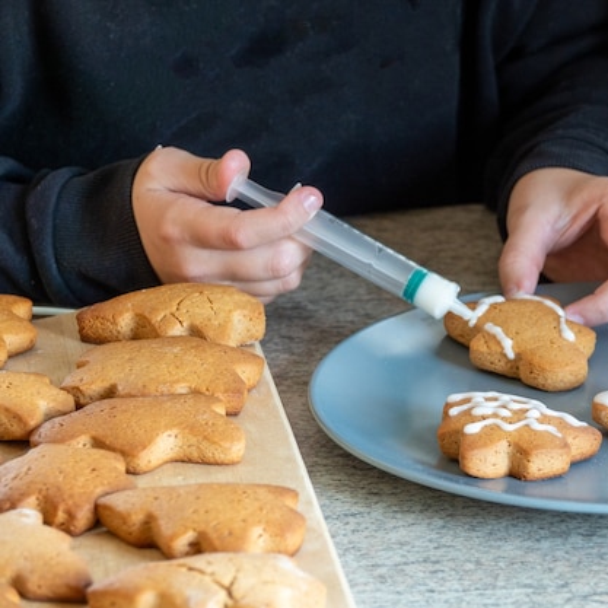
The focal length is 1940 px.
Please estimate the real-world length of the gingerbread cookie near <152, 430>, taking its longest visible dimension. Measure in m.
0.071m
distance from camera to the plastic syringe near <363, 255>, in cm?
84.0cm
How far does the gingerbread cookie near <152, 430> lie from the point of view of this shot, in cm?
67.0cm
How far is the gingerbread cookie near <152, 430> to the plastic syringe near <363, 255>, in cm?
19.3cm
